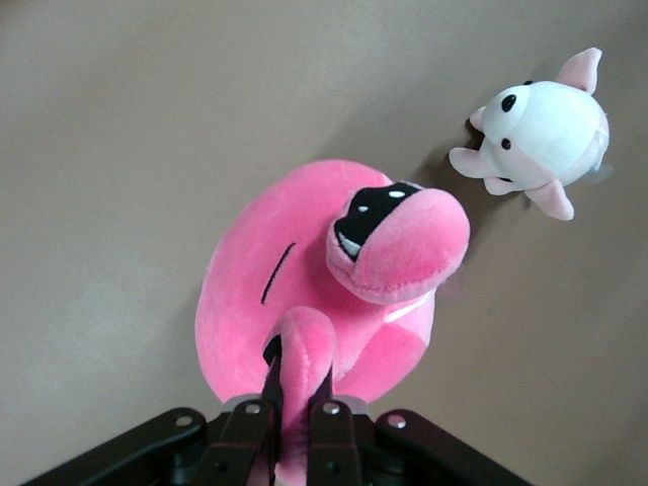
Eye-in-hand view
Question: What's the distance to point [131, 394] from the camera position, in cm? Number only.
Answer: 46.1

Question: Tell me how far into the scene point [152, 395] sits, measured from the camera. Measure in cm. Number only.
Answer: 46.5

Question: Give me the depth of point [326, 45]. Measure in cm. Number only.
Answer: 45.9

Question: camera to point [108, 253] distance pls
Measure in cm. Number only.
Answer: 43.9

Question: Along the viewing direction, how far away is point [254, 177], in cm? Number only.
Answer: 46.1

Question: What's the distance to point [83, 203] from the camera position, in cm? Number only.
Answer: 42.9

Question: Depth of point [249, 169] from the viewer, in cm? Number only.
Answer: 45.9

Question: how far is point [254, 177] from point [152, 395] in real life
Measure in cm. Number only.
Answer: 28.7

